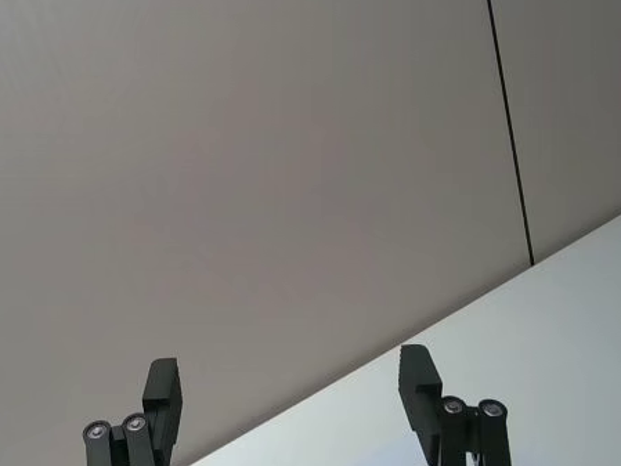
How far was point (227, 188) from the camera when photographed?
15.99 inches

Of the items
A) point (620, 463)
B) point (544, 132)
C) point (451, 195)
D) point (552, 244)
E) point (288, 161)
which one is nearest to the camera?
point (620, 463)

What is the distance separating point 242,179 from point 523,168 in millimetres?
317

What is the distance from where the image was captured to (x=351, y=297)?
0.496 m

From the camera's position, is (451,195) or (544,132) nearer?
(451,195)

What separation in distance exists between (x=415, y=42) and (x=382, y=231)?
167 millimetres

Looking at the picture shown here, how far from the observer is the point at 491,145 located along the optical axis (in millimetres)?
544

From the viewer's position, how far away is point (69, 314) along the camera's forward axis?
366mm

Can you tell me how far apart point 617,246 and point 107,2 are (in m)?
0.460

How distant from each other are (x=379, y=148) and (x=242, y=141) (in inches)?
5.12

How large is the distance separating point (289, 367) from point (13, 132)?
290mm

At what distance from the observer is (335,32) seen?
0.422 m

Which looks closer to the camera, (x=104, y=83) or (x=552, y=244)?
(x=104, y=83)

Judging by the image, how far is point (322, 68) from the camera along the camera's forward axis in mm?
424

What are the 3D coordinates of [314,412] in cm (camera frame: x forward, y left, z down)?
(39.8, -0.2, 12.8)

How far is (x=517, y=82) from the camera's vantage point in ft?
1.777

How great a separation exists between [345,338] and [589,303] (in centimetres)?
19.7

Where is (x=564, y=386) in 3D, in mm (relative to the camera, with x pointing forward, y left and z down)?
(379, -166, 100)

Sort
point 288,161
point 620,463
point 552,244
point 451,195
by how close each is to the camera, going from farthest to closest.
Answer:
1. point 552,244
2. point 451,195
3. point 288,161
4. point 620,463

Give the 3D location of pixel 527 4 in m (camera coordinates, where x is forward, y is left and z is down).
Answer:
(0.524, -0.206, -0.218)

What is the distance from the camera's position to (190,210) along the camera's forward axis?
0.395 m

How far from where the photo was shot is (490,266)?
1.913ft

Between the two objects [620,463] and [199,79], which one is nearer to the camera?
[620,463]
